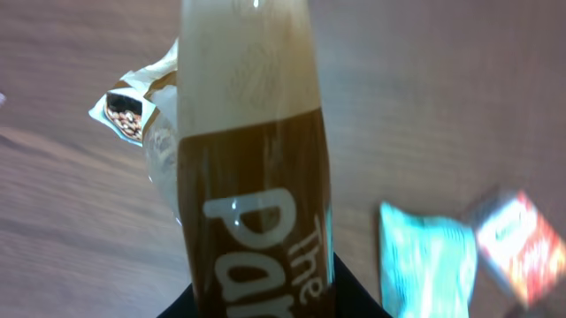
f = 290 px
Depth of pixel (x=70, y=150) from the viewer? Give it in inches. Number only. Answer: 9
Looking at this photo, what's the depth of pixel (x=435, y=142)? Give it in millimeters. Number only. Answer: 239
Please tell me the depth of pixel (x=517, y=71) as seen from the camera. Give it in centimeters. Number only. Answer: 24
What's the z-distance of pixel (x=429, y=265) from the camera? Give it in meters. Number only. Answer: 0.22
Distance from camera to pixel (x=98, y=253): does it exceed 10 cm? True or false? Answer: True.
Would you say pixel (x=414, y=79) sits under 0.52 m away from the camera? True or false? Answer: True.
